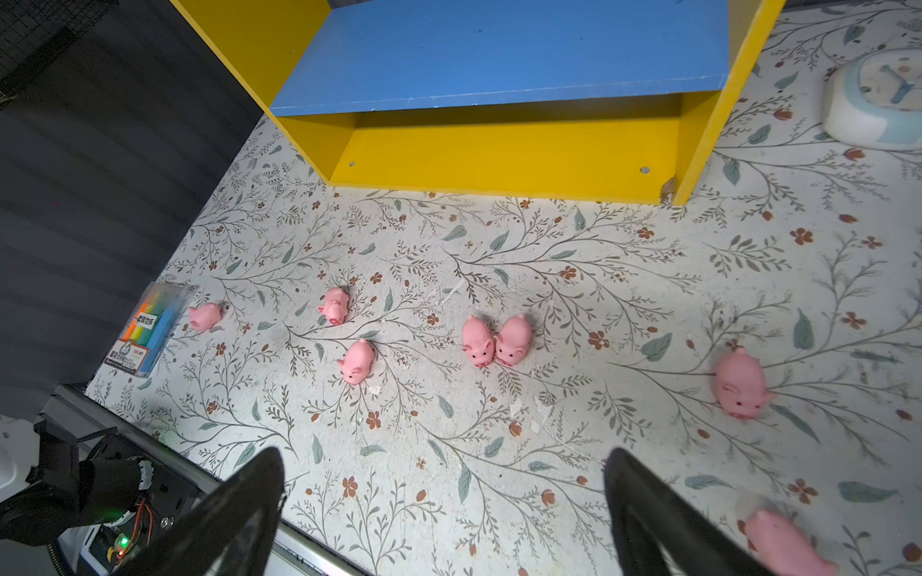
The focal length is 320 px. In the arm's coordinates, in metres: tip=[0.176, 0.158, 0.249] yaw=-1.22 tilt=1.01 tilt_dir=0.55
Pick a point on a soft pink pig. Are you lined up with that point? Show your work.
Soft pink pig: pixel (741, 390)
Where the gripper would land, going straight down: (523, 470)
Error right in the image: about 0.176 m
Error up in the image: about 0.048 m
Image right, in the arm's axes = (cos(yaw), sin(yaw)) = (cos(-1.22), sin(-1.22)) = (0.344, -0.939)
Image up, in the arm's axes = (-sin(yaw), cos(yaw)) = (0.939, 0.344)
Move = error right * image right + error up * image up = 0.176 * (0.344, -0.939) + 0.048 * (0.939, 0.344) = (0.106, -0.149) m
Goal = tip + move = (0.176, 0.158) + (0.106, -0.149) = (0.282, 0.009) m
Length of the move = sqrt(0.106^2 + (-0.149)^2) = 0.183 m
Lined up (within 0.02 m)? 0.183 >= 0.02, so no
